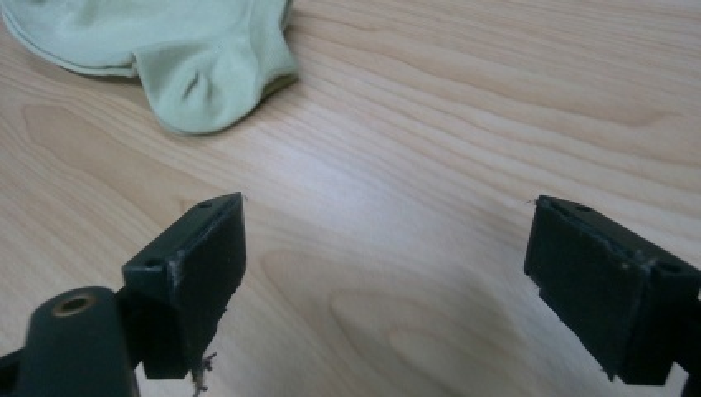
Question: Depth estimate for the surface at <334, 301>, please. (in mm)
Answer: Roughly 122 mm.

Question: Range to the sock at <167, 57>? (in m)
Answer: That's 0.171 m.

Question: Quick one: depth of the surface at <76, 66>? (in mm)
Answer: It's 192 mm away.

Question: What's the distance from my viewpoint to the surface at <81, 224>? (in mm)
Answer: 150 mm from the camera.

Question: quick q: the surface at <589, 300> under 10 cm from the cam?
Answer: yes

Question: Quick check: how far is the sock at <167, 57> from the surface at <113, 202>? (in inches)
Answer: roughly 2.9 in

